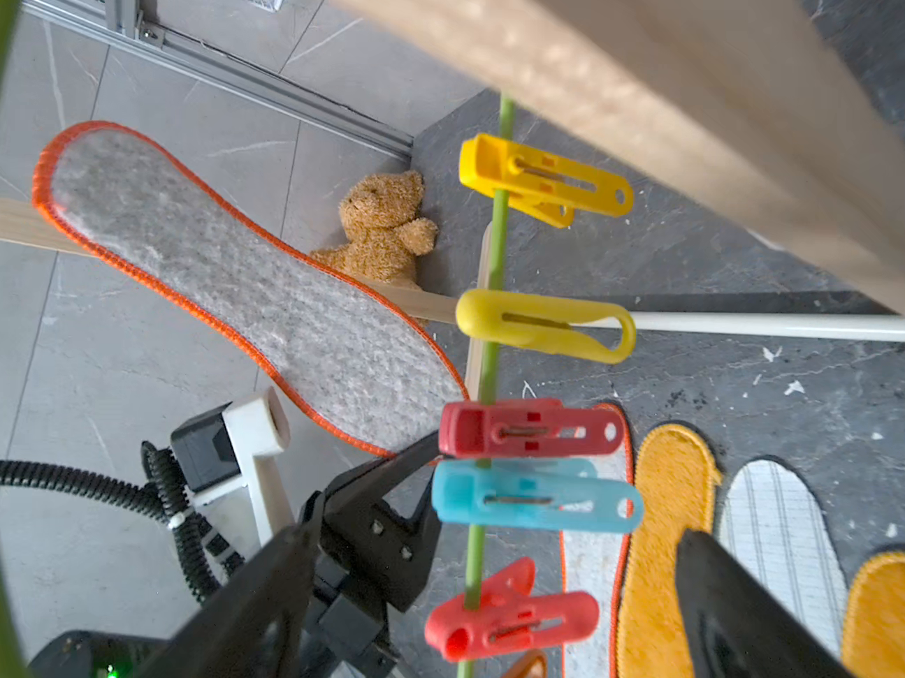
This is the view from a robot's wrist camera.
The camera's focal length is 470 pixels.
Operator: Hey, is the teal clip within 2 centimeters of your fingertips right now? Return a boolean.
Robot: False
